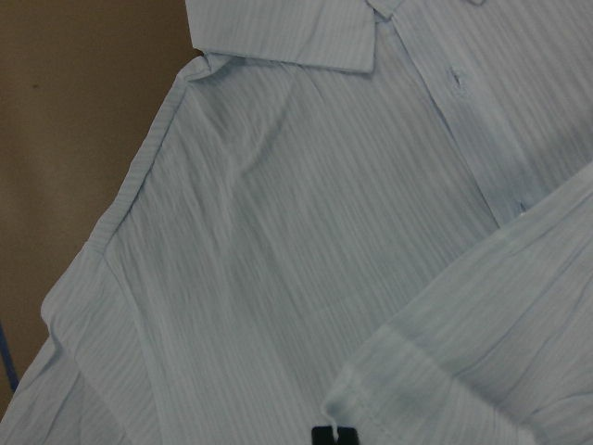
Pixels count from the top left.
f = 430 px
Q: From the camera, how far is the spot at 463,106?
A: 22.2 cm
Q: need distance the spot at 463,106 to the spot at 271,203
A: 11.9 cm
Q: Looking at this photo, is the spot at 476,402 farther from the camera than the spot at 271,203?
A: no
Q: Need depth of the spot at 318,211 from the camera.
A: 25.0 cm
